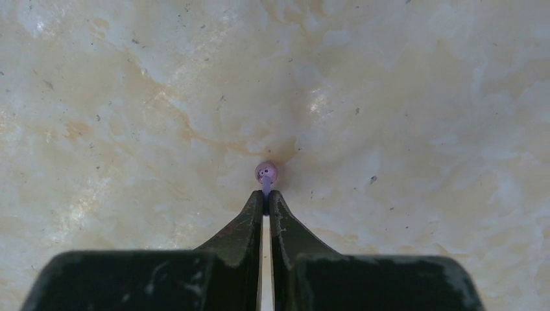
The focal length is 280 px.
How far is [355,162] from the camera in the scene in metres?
0.162

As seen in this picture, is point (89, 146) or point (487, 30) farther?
point (89, 146)

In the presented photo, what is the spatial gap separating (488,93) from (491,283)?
5.82 inches

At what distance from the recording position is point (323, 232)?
18.3 cm

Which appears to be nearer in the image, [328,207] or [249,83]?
[249,83]

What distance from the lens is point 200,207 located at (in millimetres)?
174

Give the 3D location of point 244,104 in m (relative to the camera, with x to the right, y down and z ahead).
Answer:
(-0.016, -0.028, 0.147)

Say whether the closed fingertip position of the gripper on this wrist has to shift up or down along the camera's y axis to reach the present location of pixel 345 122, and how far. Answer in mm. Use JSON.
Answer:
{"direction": "up", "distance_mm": 39}

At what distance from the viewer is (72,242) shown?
0.609ft

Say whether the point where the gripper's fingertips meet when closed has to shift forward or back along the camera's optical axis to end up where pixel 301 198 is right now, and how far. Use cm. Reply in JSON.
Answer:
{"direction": "forward", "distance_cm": 2.3}

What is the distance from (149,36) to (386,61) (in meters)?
0.116

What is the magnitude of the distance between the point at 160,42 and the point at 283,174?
3.70 inches

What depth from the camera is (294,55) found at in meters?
0.137

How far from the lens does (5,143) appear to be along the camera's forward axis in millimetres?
155

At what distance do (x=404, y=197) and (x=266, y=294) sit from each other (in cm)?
12.1

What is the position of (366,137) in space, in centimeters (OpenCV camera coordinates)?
(5.1, -1.1, 15.5)

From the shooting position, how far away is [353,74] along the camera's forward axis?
141mm

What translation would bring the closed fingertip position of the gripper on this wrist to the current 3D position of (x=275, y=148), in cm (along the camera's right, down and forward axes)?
(0.4, -2.5, 0.9)

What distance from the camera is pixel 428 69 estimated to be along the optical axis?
140 millimetres

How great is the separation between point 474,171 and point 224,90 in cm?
15.2

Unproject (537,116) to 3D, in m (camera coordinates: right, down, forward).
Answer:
(0.142, -0.022, 0.151)

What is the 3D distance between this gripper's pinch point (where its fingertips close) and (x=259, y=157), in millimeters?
24

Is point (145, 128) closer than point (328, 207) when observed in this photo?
Yes

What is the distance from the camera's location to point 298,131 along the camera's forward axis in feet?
0.503

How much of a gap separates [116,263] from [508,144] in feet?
0.647
